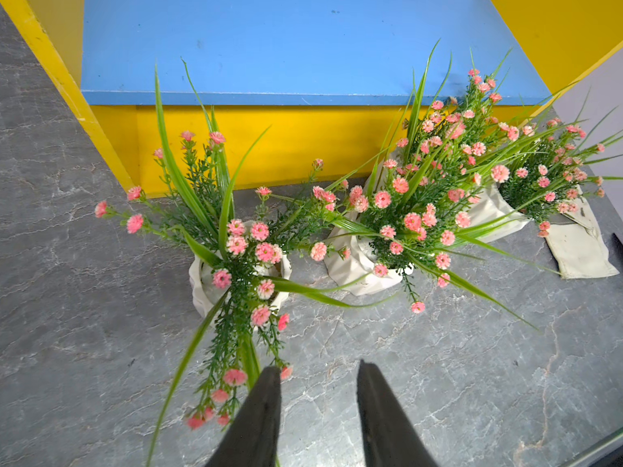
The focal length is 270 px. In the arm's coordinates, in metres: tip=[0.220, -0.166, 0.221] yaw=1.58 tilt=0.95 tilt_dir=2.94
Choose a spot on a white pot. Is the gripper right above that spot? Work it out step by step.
White pot: pixel (491, 208)
Going straight down, the gripper lands at: (255, 373)
Gap right in the image: about 0.279 m
Gap up in the image: about 0.178 m
Image right, in the arm's axes = (cos(yaw), sin(yaw)) = (cos(1.58), sin(1.58)) = (-0.009, 1.000)
Image up, in the arm's axes = (-sin(yaw), cos(yaw)) = (-1.000, -0.009)
Move = gap right * image right + gap up * image up = 0.279 * (-0.009, 1.000) + 0.178 * (-1.000, -0.009) = (-0.181, 0.277) m
New position = tip + move = (0.220, -0.166) + (-0.181, 0.277) = (0.039, 0.111) m
Distance to move = sqrt((-0.181)^2 + 0.277^2) = 0.331 m
Lined up (within 0.02 m)? 0.331 >= 0.02, so no
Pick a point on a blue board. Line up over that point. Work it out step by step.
Blue board: pixel (274, 45)
Going straight down, the gripper lands at: (255, 373)
Gap right in the image: about -0.021 m, ignoring height (the point only appears right of the landing spot because of the viewpoint)
Gap up in the image: about 0.248 m
Image right, in the arm's axes = (cos(yaw), sin(yaw)) = (cos(1.58), sin(1.58)) = (-0.009, 1.000)
Image up, in the arm's axes = (-sin(yaw), cos(yaw)) = (-1.000, -0.009)
Move = gap right * image right + gap up * image up = -0.021 * (-0.009, 1.000) + 0.248 * (-1.000, -0.009) = (-0.248, -0.023) m
New position = tip + move = (0.220, -0.166) + (-0.248, -0.023) = (-0.028, -0.189) m
Distance to move = sqrt((-0.248)^2 + (-0.023)^2) = 0.249 m
Already lined up (within 0.02 m)? 0.249 >= 0.02, so no
